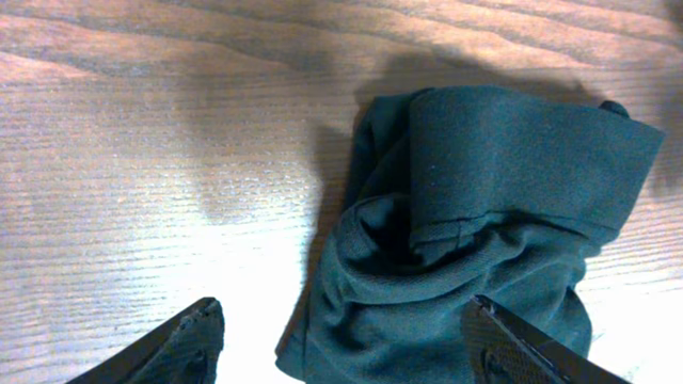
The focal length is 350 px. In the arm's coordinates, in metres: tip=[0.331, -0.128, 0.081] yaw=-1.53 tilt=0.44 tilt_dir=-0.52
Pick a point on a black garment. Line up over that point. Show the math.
Black garment: at (498, 174)
Spot straight below the gripper: (299, 242)
Gap right in the picture ~ 0.085 m
Gap up in the picture ~ 0.039 m
Picture right, in the arm's axes = (cos(yaw), sin(yaw)) = (cos(-1.53), sin(-1.53)) = (0.041, -0.999)
Picture up, in the arm's axes = (-sin(yaw), cos(yaw)) = (0.999, 0.041)
Move = gap right * picture right + gap up * picture up = 0.085 * (0.041, -0.999) + 0.039 * (0.999, 0.041) = (0.042, -0.083) m
Target = tip + move = (0.331, -0.128) + (0.042, -0.083) = (0.373, -0.211) m
Distance to move = sqrt(0.042**2 + (-0.083)**2) = 0.093 m
Lined up to begin with (within 0.02 m)? 0.093 >= 0.02, so no
